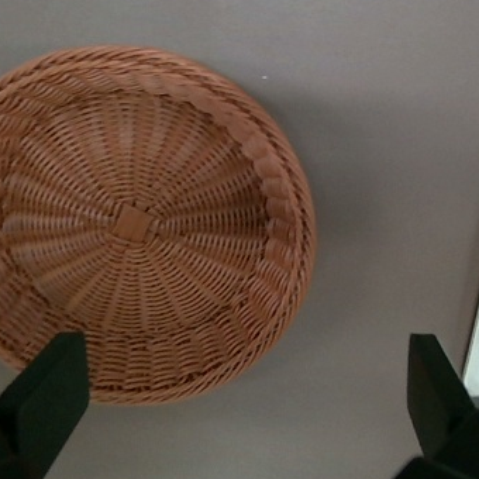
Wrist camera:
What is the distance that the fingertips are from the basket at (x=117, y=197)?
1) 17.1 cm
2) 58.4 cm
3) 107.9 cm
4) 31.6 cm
4
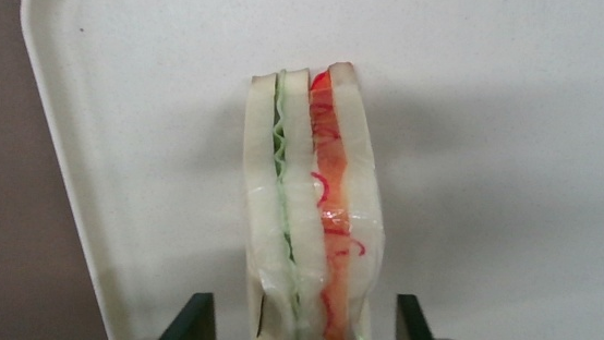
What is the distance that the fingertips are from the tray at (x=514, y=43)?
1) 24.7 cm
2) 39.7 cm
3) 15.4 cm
3
